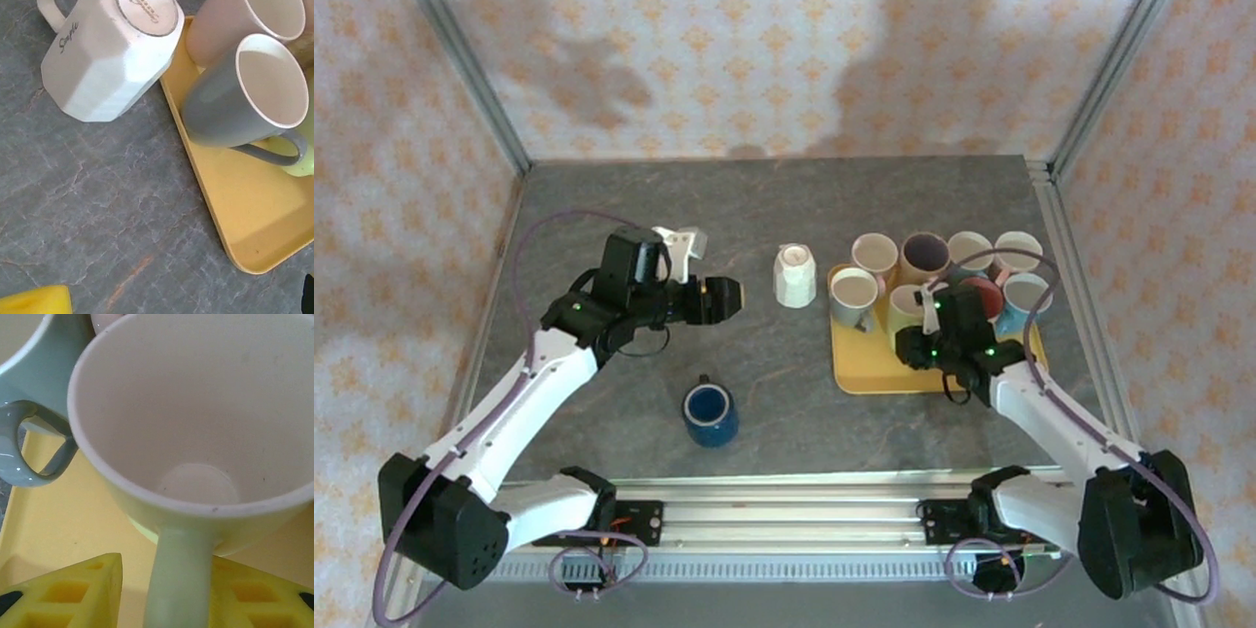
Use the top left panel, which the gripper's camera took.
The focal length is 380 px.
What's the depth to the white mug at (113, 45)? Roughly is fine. 24 centimeters
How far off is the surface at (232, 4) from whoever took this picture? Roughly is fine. 32 centimeters
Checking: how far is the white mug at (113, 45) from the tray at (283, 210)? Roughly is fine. 27 centimeters
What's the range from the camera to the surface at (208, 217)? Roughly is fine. 36 centimeters
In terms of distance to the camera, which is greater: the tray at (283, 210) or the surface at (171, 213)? the tray at (283, 210)
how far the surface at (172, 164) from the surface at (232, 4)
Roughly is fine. 15 centimeters
